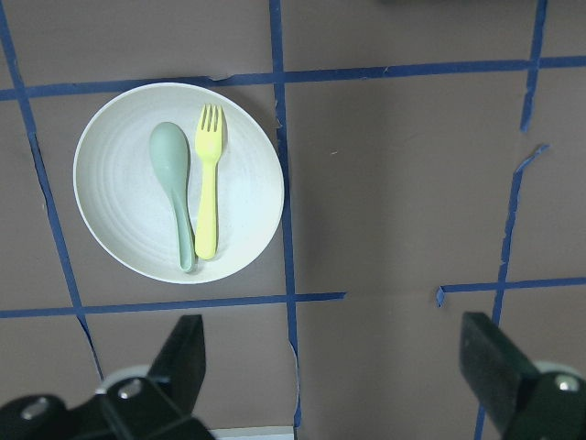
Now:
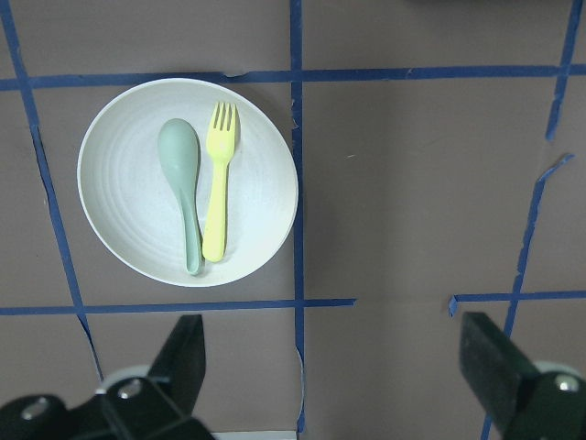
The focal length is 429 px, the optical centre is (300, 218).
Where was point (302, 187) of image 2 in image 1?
[289, 184]
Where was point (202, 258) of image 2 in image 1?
[195, 256]
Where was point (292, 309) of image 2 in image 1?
[284, 304]
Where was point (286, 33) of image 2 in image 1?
[267, 38]
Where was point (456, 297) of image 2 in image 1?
[443, 288]
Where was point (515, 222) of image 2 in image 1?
[497, 212]
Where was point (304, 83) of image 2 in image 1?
[286, 84]
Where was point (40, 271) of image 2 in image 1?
[40, 274]
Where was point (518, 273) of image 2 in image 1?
[502, 263]
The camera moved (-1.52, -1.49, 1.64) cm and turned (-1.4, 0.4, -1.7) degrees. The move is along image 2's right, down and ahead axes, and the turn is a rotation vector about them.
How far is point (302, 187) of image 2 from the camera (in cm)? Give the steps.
Same point in image 1: (289, 184)
Lens distortion: small
Corrected for the turn = (289, 184) rotated by (1.4, -0.4, 1.7) degrees = (287, 173)
Disparity in x = 287 - 302 = -15 px
Pixels from centre = 287 - 300 = -13 px
Depth = (focal length · move right - pixels from centre · move ahead) / disparity = (429 · (-1.52) - (-13) · 1.64) / (-15) = (-652.08 - (-21.32)) / (-15) = -630.76 / (-15) = 42.1 cm
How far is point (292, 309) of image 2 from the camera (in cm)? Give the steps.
Same point in image 1: (284, 304)
Lens distortion: small
Corrected for the turn = (284, 304) rotated by (1.4, -0.4, 1.7) degrees = (279, 293)
Disparity in y = 293 - 309 = -16 px
Pixels from centre = 293 - 218 = 75 px
Depth = (focal length · move down - pixels from centre · move ahead) / disparity = (429 · (-1.49) - 75 · 1.64) / (-16) = (-639.21 - 123) / (-16) = -762.21 / (-16) = 47.6 cm
